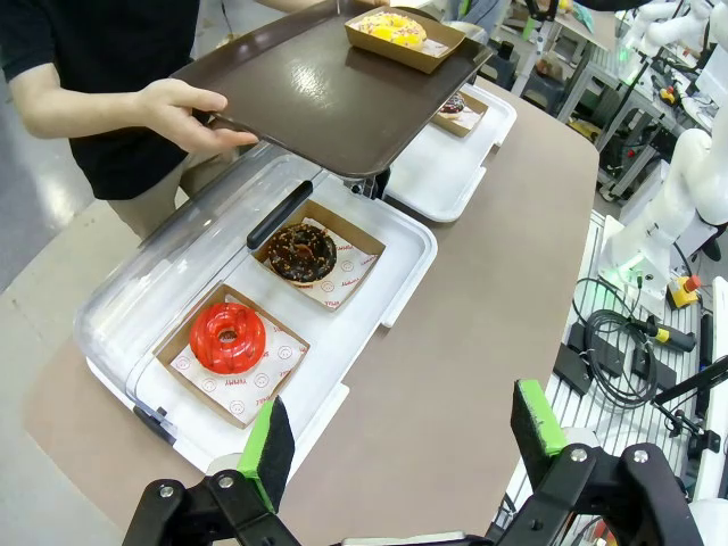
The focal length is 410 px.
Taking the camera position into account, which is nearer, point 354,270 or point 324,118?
point 324,118

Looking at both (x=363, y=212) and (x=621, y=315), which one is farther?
(x=621, y=315)

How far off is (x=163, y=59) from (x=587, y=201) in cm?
84.4

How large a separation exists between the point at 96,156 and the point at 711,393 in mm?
1378

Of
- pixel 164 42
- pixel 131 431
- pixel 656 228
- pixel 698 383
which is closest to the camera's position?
pixel 131 431

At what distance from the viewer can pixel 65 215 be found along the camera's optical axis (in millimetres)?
1518

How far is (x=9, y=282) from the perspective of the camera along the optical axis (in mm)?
1303

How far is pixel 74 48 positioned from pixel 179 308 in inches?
15.29

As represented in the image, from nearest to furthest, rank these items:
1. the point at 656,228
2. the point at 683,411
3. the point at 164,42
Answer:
1. the point at 164,42
2. the point at 683,411
3. the point at 656,228

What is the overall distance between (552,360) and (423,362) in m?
0.211

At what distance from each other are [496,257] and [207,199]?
1.524 ft

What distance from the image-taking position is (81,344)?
432 mm

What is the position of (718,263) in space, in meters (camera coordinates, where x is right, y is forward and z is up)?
(2.637, 2.235, 0.113)

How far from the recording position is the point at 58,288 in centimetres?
135.4

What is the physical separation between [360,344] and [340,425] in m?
0.108

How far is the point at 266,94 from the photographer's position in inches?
17.24

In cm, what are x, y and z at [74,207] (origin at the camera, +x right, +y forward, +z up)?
(-131.6, 154.8, 32.5)

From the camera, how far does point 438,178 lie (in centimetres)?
71.1

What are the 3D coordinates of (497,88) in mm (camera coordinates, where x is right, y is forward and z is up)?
(350, 952, 493)

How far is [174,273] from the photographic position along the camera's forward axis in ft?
1.721

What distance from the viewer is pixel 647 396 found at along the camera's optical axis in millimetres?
694

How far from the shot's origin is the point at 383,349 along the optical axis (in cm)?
53.8

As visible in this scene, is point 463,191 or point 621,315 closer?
point 463,191
